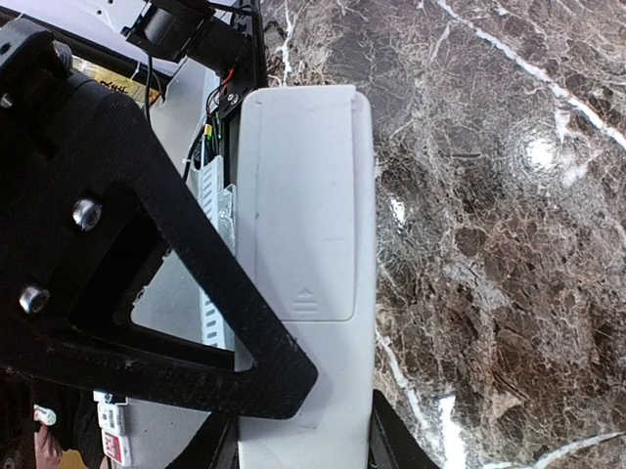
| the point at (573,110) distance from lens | 5 inches |
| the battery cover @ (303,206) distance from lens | 3 inches |
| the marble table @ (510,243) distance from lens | 6 inches |
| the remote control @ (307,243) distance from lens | 3 inches |
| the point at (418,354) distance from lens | 7 inches |
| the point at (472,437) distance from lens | 5 inches |
